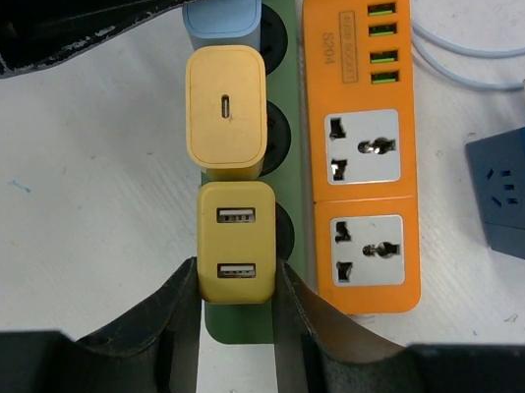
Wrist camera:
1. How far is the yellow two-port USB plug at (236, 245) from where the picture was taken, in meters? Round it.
0.13
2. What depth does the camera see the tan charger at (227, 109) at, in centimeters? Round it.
13
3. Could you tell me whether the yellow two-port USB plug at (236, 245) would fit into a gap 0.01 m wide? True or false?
false
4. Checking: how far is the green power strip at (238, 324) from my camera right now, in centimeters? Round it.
16
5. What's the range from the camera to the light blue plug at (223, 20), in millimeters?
132
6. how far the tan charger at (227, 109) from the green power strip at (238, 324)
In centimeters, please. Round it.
9
